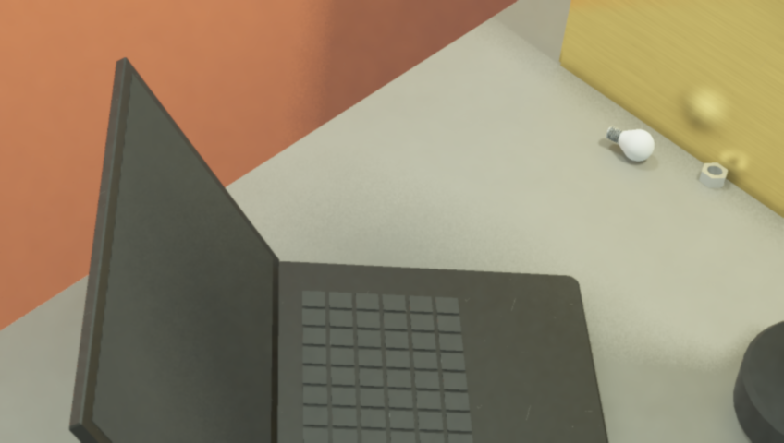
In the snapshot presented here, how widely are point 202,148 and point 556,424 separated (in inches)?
24.86

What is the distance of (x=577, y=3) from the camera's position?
4.920ft

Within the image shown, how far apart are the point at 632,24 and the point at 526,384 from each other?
376 mm

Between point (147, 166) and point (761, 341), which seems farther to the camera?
point (761, 341)

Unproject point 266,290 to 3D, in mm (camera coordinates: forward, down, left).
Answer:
(1244, 48, 87)

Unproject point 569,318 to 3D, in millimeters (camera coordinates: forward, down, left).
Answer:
(1277, 69, -126)

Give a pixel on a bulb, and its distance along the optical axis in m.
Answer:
(632, 142), 1.434 m

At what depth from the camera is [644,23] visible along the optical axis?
1449mm

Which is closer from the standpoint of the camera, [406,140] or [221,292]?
[221,292]

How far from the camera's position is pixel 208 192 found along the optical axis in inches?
47.82

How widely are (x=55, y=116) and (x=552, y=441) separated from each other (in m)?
0.562

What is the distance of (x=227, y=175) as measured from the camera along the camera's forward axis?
5.833 ft

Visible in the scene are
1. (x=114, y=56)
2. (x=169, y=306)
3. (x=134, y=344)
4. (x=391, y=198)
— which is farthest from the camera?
(x=114, y=56)

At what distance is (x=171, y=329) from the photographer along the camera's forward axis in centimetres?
107.1

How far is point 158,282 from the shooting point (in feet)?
3.542

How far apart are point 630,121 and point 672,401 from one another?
1.071 feet

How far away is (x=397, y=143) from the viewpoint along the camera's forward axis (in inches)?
56.47

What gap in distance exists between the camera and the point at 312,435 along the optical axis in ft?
3.814
